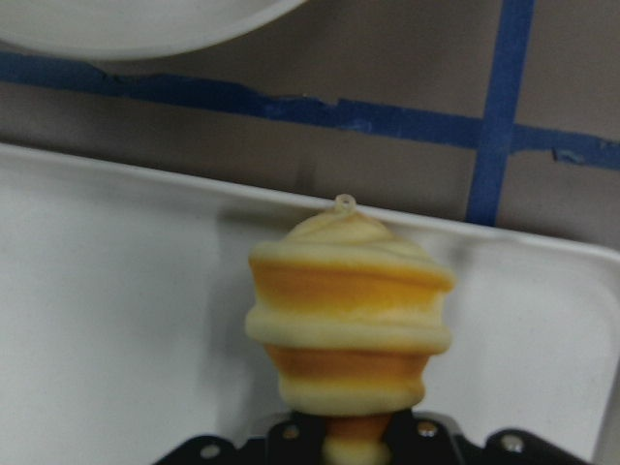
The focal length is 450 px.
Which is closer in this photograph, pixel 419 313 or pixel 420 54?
pixel 419 313

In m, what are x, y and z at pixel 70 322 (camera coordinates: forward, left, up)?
(0.161, 0.086, -0.032)

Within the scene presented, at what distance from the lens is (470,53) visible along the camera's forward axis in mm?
141

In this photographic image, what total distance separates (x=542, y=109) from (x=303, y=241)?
89 mm

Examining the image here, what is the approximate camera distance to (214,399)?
0.16 meters

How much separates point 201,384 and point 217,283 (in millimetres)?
37

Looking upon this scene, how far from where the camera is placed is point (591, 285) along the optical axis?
0.14 meters

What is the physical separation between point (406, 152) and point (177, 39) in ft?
0.25

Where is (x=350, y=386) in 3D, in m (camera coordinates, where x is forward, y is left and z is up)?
(0.110, -0.009, -0.038)

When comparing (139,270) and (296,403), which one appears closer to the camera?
(296,403)

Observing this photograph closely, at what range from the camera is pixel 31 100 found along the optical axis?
0.503 ft

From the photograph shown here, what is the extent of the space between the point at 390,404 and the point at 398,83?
96 mm

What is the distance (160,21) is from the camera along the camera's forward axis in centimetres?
14.0

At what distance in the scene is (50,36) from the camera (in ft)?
0.42

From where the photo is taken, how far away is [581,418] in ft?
0.49

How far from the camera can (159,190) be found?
15.1 centimetres

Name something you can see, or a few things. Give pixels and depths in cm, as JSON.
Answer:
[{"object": "bread", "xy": [349, 310], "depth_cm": 11.0}]

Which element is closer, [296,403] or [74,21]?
[296,403]
